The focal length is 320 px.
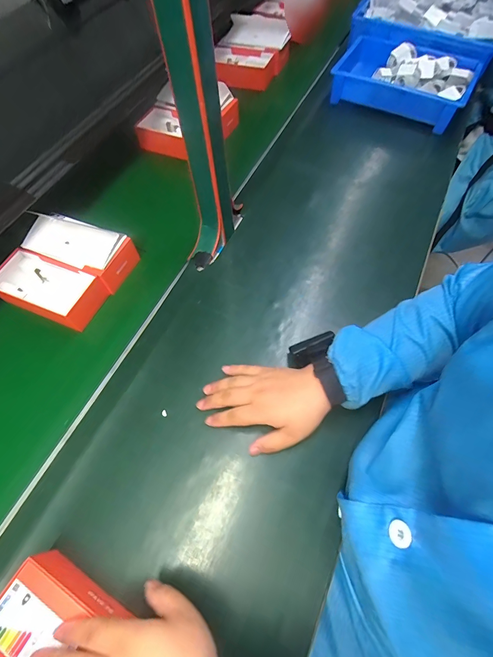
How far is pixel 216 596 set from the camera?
36.4 centimetres

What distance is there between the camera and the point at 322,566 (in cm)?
38.4

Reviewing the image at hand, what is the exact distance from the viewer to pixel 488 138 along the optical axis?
36.85 inches

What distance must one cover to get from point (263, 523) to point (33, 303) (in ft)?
1.579

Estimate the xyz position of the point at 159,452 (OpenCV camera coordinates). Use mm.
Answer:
(-124, 178, 447)

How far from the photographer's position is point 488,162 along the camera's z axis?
0.905 m

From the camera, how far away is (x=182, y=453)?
445 mm

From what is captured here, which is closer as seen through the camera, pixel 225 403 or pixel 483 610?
pixel 483 610

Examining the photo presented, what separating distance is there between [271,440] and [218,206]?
1.262 ft

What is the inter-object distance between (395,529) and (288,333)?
1.021 ft

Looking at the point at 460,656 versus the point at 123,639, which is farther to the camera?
the point at 123,639

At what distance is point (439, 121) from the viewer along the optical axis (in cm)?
78.8

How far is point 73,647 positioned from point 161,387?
0.289 meters

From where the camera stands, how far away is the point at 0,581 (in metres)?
0.372

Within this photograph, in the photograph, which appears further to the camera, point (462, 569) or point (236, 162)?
point (236, 162)

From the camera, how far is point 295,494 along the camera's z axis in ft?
1.365

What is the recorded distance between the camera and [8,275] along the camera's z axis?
56.6cm

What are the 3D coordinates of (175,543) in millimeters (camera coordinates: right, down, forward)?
(-89, 271, 391)

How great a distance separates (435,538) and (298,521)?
0.209m

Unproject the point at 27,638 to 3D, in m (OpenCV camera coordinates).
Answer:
(-0.221, 0.313, 0.309)

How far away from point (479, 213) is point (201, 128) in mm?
914

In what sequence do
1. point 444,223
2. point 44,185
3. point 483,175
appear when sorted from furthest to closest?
point 444,223 > point 483,175 > point 44,185

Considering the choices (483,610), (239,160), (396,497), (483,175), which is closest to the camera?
(483,610)
